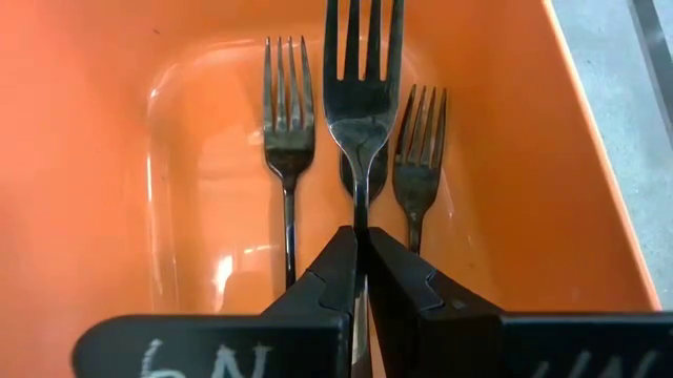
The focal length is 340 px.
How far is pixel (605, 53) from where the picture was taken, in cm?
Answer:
116.5 centimeters
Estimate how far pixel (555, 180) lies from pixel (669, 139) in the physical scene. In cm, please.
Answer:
142.6 centimeters
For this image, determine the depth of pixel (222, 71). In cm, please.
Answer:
17.7 centimeters
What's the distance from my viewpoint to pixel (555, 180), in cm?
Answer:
11.3 centimeters
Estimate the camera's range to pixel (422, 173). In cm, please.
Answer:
16.7 centimeters
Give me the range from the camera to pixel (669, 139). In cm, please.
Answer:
110.0 centimeters
